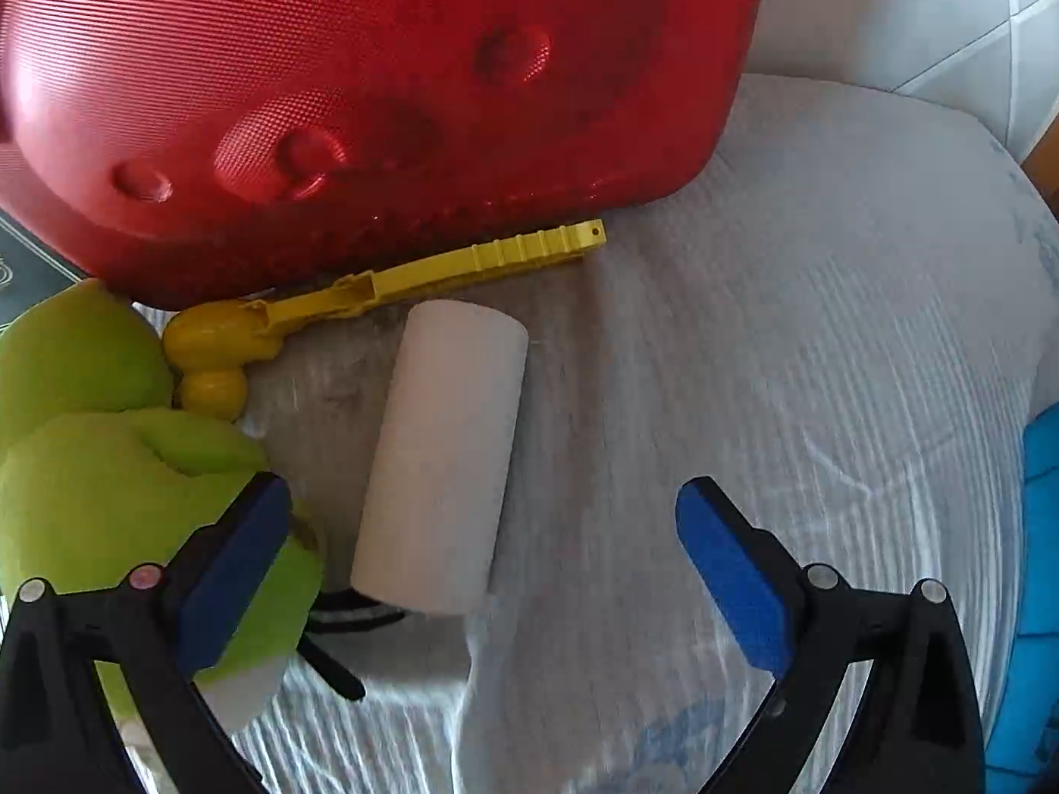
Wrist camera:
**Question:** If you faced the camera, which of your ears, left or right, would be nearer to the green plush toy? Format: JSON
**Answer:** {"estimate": "right"}

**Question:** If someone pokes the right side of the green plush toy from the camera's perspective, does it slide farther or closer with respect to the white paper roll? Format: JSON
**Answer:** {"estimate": "farther"}

